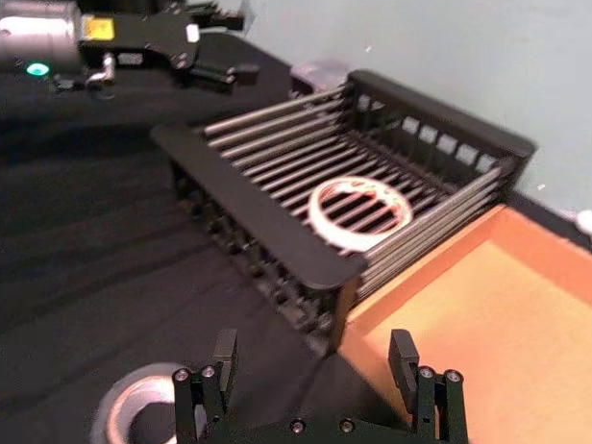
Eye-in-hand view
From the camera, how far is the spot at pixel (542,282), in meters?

0.322 meters.

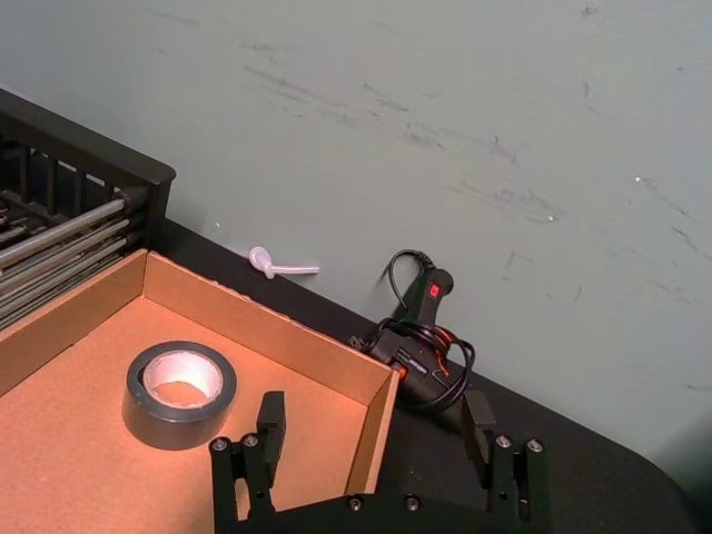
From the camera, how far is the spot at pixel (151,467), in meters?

0.227 meters.

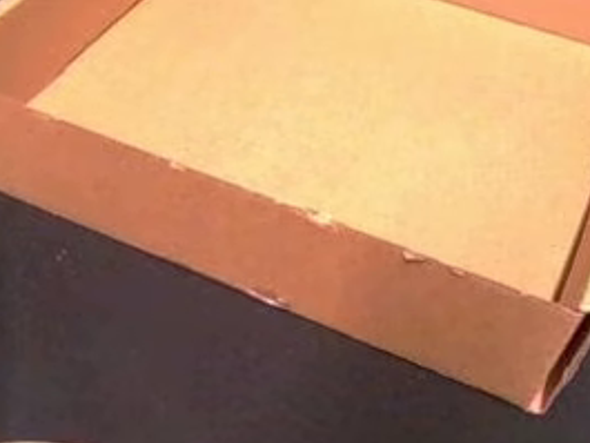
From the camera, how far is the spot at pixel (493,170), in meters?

0.312 meters.

